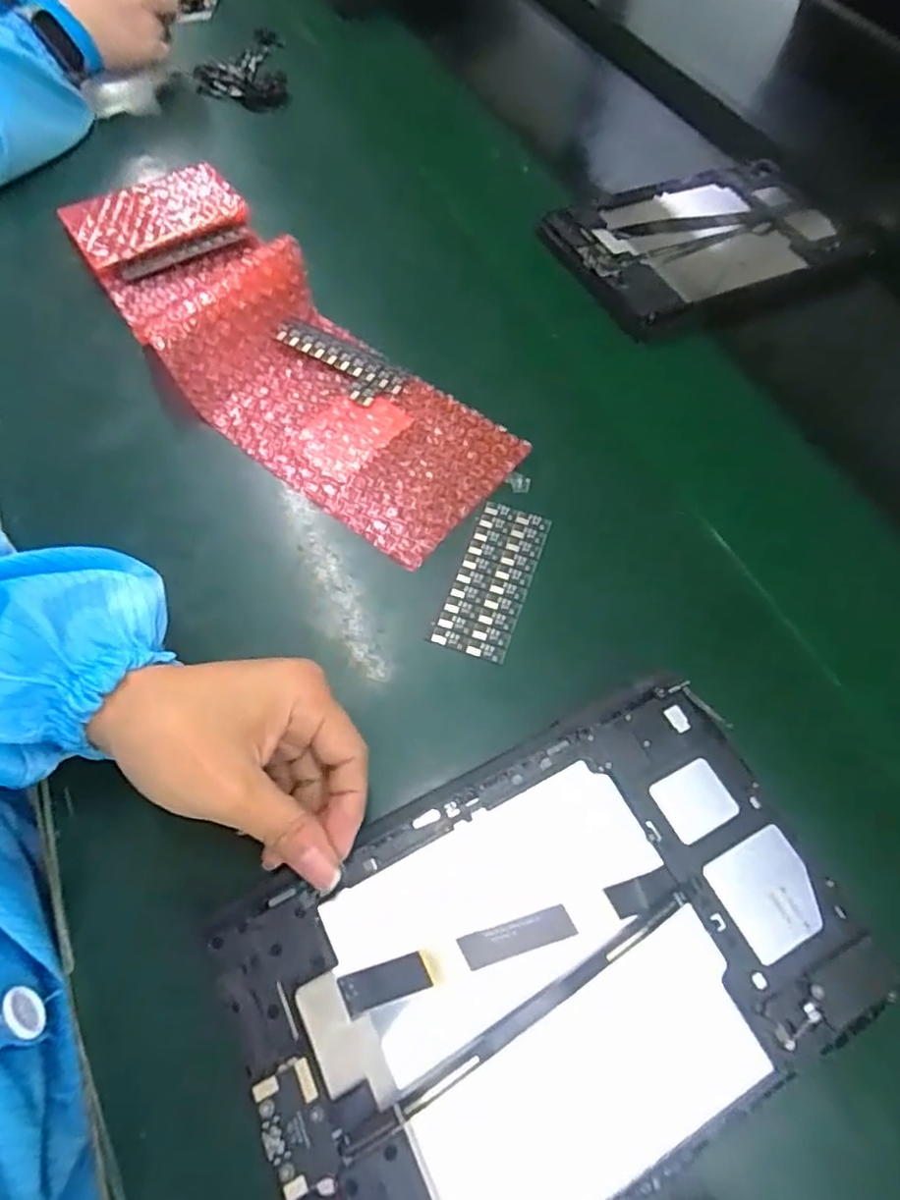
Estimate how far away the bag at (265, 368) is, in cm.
42.5
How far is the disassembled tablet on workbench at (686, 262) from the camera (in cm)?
52.2
